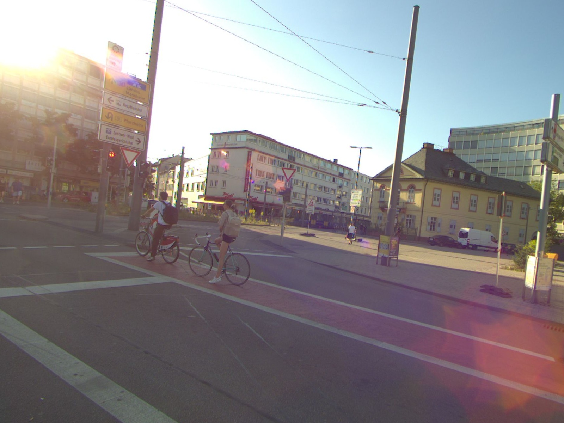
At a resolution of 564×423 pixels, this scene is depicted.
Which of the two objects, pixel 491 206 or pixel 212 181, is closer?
pixel 491 206

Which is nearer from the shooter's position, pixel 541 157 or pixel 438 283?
pixel 541 157

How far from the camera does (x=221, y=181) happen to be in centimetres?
6975

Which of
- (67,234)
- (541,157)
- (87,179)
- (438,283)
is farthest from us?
(87,179)

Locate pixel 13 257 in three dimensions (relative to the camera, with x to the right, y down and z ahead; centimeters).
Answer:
(-558, 93, 765)

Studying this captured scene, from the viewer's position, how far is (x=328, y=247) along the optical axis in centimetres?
2231

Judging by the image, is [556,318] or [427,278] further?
[427,278]

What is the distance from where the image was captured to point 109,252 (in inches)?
390

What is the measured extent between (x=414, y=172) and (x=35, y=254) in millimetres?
49206

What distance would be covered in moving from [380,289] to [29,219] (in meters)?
15.1

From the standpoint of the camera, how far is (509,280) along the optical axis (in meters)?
13.6

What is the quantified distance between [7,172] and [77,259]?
4705 centimetres

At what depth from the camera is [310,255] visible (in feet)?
52.2

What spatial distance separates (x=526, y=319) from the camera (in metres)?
7.69

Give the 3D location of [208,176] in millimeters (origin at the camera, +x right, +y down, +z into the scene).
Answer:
(-14801, -6916, 72533)

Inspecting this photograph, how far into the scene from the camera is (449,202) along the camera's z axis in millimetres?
50465

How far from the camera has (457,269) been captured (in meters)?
16.4

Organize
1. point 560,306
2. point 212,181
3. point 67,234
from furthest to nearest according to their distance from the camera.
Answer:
point 212,181
point 67,234
point 560,306

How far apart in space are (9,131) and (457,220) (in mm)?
58271

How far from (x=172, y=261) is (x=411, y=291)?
655cm

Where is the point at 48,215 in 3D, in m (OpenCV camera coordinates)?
(-12.40, 0.21, 19.44)

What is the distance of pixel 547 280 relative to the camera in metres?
9.34

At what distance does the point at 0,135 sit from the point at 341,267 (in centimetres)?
4804
